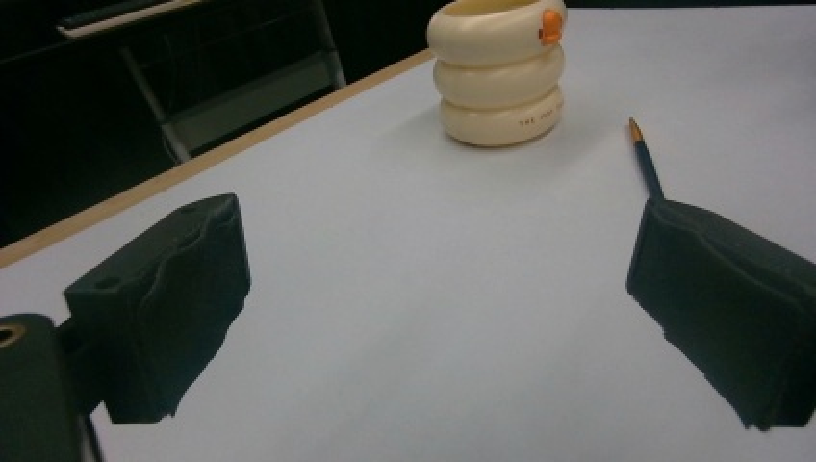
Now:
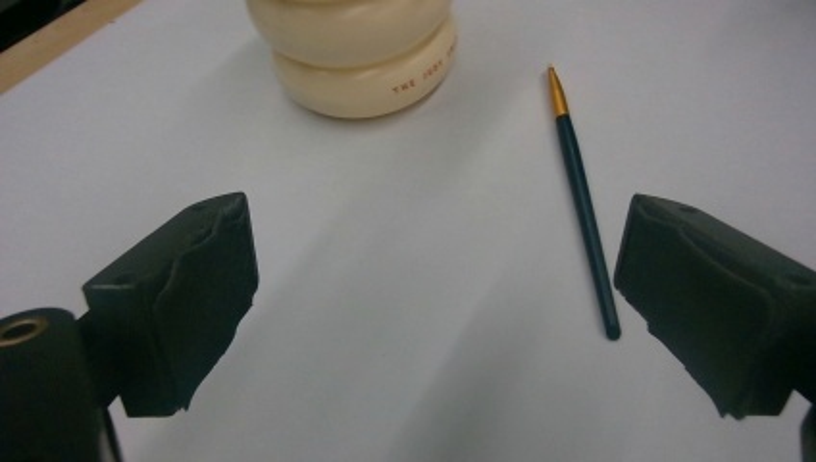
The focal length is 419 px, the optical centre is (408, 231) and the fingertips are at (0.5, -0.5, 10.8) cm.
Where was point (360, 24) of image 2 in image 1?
[502, 80]
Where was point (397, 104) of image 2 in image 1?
[519, 137]
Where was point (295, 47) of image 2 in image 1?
[457, 94]
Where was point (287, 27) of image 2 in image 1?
[455, 84]
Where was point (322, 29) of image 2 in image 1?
[478, 82]
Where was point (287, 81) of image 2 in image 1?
[447, 122]
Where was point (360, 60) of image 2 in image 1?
[498, 103]
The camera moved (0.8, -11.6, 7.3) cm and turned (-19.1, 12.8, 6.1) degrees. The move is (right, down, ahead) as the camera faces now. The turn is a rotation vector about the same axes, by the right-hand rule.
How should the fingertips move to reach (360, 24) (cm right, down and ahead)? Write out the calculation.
In image 1: (502, 80)
Lens distortion: small
With the camera's turn undone = (502, 80) rotated by (19.1, -12.8, -6.1) degrees = (388, -107)
Shift in y = -107 − 24 = -131 px
Pixels from centre = -107 − 231 = -338 px
Depth = (focal length × move down − pixels from centre × move ahead) / shift = (419 × (-11.6) − (-338) × 7.3) / (-131) = (-4860.4 − (-2467.4)) / (-131) = -2393 / (-131) = 18.3 cm
Right of the camera = (x − centre x) × depth / focal length = (360 − 408) × 18.3 / 419 = -2.1 cm
Down from the camera = (y − centre y) × depth / focal length = (24 − 231) × 18.3 / 419 = -9.0 cm
Offset = (right, down, depth) − fingertips = (-2.1, -9.0, 18.3) − (0.5, -0.5, 10.8) = (-2.6, -8.5, 7.5) cm
Between the fingers? no
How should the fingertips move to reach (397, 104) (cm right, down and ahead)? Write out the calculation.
In image 1: (519, 137)
Lens distortion: small
With the camera's turn undone = (519, 137) rotated by (19.1, -12.8, -6.1) degrees = (411, -30)
Shift in y = -30 − 104 = -134 px
Pixels from centre = -30 − 231 = -261 px
Depth = (focal length × move down − pixels from centre × move ahead) / shift = (419 × (-11.6) − (-261) × 7.3) / (-134) = (-4860.4 − (-1905.3)) / (-134) = -2955.1 / (-134) = 22.1 cm
Right of the camera = (x − centre x) × depth / focal length = (397 − 408) × 22.1 / 419 = -0.6 cm
Down from the camera = (y − centre y) × depth / focal length = (104 − 231) × 22.1 / 419 = -6.7 cm
Offset = (right, down, depth) − fingertips = (-0.6, -6.7, 22.1) − (0.5, -0.5, 10.8) = (-1.1, -6.2, 11.3) cm
Between the fingers? no
